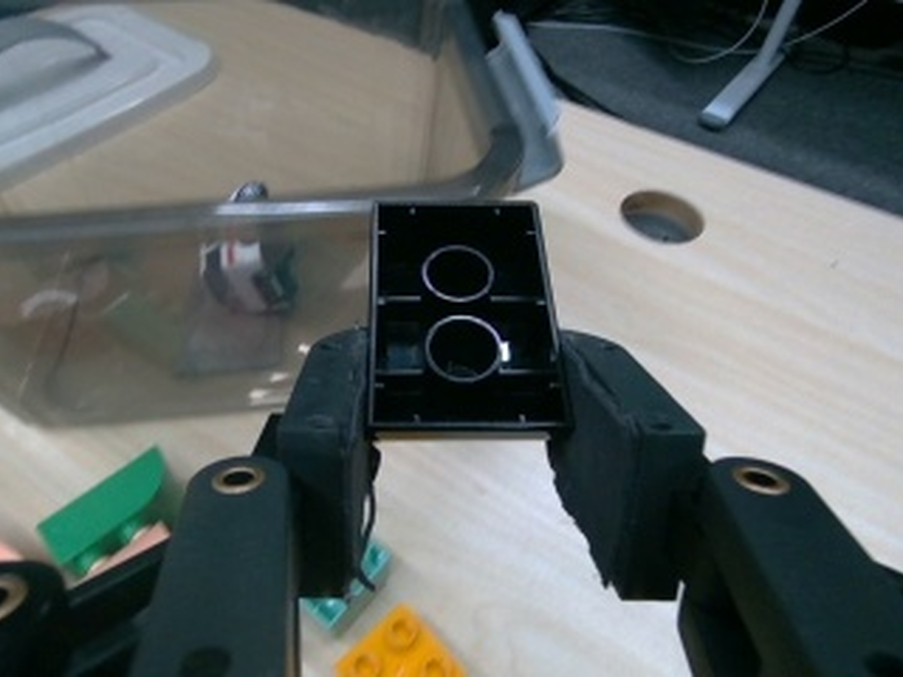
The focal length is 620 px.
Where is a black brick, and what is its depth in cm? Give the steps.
Position in the image: (461, 311)
Endpoints: (372, 318), (555, 315)
Size in pixels = √((555 - 372)² + (318 - 315)²) = 183 px
True size ≈ 2.9 cm
Depth = focal length · true size / size in pixels = 620 · 2.9 / 183 = 9.8 cm
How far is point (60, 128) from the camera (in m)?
0.30
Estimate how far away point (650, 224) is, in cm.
38.6
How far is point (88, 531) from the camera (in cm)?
21.4
